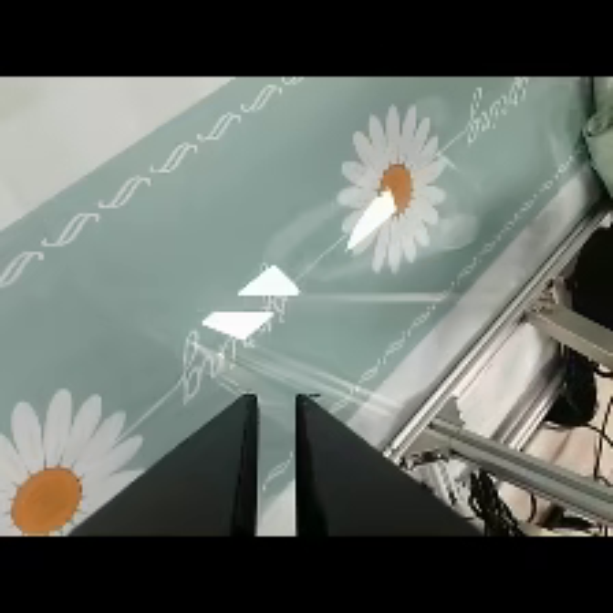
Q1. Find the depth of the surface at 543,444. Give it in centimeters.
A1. About 75.0 cm.

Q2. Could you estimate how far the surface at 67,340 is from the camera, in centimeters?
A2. Roughly 33.5 cm.

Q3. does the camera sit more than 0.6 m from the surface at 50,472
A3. No

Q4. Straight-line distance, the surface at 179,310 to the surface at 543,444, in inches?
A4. They're about 21.1 in apart.

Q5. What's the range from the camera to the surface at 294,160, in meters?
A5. Maybe 0.412 m.

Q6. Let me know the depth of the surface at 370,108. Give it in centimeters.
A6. It's about 45.3 cm away.

